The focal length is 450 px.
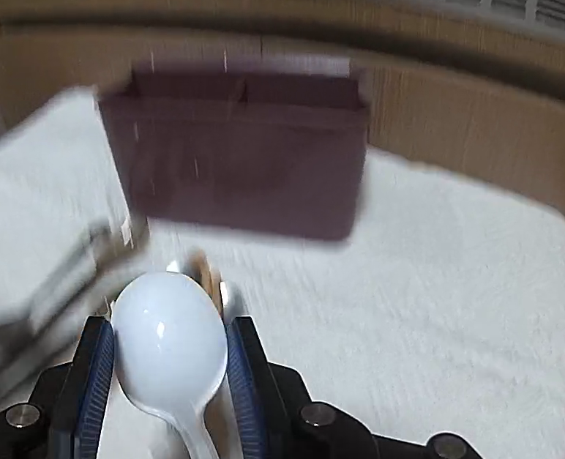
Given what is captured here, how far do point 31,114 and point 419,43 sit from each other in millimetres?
573

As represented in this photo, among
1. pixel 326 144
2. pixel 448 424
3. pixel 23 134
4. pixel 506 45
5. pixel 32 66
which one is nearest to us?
pixel 448 424

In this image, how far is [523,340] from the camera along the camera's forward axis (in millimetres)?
261

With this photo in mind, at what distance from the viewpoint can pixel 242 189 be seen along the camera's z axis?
30.4cm

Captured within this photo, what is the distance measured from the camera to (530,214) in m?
0.352

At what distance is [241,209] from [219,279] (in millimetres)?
53

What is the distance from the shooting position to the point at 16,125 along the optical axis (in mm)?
645

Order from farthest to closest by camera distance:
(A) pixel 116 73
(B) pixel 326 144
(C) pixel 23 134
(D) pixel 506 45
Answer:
(A) pixel 116 73
(C) pixel 23 134
(D) pixel 506 45
(B) pixel 326 144

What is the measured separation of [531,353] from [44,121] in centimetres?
53.5

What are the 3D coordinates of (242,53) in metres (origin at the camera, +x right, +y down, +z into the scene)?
(-0.033, -0.168, 0.411)

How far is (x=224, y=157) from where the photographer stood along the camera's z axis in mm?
287

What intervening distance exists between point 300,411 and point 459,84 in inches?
13.13

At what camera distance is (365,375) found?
247 millimetres

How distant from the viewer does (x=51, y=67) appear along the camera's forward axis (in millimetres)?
524

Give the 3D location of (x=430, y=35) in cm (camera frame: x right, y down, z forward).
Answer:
(12.7, -15.0, 32.7)

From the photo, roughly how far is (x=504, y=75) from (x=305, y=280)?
232 millimetres

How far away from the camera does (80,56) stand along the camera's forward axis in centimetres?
49.3

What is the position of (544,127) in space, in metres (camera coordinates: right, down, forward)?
(0.226, -0.078, 0.326)

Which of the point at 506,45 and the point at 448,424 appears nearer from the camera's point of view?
the point at 448,424

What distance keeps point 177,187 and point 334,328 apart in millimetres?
145

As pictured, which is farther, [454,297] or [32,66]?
[32,66]

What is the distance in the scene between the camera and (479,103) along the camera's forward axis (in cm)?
34.3
